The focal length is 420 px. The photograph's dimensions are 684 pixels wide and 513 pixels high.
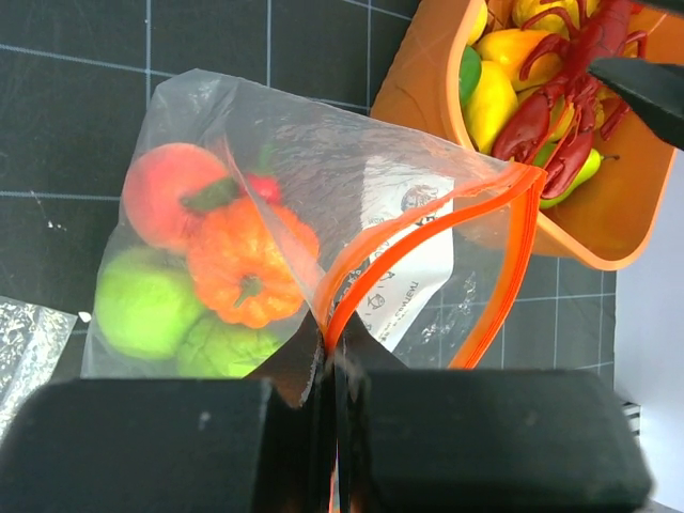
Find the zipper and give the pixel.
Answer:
[519,214]

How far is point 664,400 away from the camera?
0.656 meters

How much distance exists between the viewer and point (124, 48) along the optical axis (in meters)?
0.341

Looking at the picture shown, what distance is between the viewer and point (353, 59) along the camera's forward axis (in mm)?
435

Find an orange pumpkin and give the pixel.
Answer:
[248, 262]

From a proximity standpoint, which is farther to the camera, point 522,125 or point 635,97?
point 522,125

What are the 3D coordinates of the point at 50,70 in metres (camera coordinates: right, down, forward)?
(-0.225, -0.145, 0.320)

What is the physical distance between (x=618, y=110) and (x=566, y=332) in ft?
1.024

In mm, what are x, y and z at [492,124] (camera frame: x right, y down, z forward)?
(150, -136, 422)

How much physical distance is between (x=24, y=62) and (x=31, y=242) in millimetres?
135

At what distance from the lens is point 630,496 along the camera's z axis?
0.029m

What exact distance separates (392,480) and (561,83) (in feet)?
1.585

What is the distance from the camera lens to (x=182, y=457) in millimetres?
31

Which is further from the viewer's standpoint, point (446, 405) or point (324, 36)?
point (324, 36)

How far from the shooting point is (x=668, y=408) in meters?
0.652

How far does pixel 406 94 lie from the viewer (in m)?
0.340

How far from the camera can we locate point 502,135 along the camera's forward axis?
16.36 inches

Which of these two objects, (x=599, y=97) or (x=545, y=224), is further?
(x=599, y=97)

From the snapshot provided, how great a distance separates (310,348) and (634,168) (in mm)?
466
